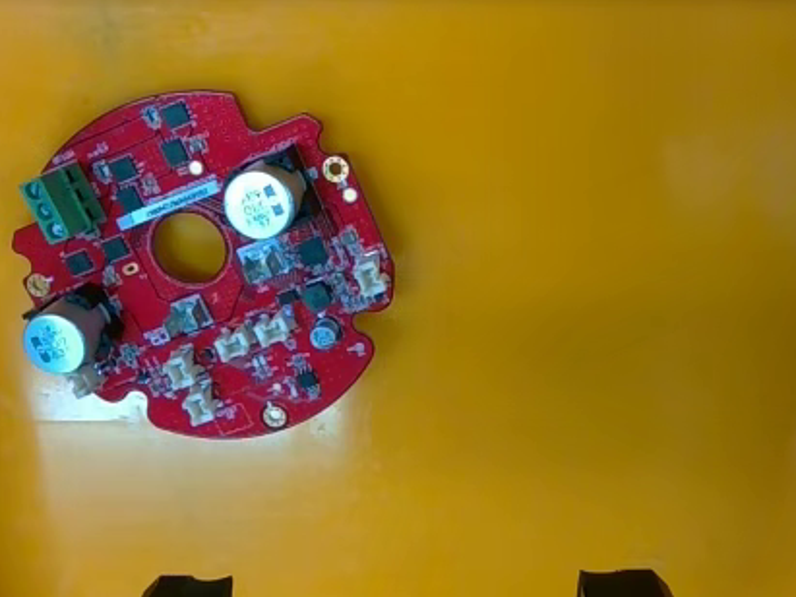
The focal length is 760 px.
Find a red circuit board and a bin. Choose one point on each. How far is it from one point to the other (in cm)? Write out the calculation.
Red circuit board: at (337, 235), depth: about 18.4 cm
Bin: at (609, 30), depth: about 17.1 cm
Difference in the image plane: about 7.8 cm
Depth difference = 18.4 - 17.1 = 1.3 cm
Straight-line distance = sqrt(difference in the image plane^2 + depth difference^2) = sqrt(7.8^2 + 1.3^2) = 7.9 cm
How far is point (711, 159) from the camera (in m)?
0.18
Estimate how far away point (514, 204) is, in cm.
19.1
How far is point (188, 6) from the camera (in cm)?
17.0
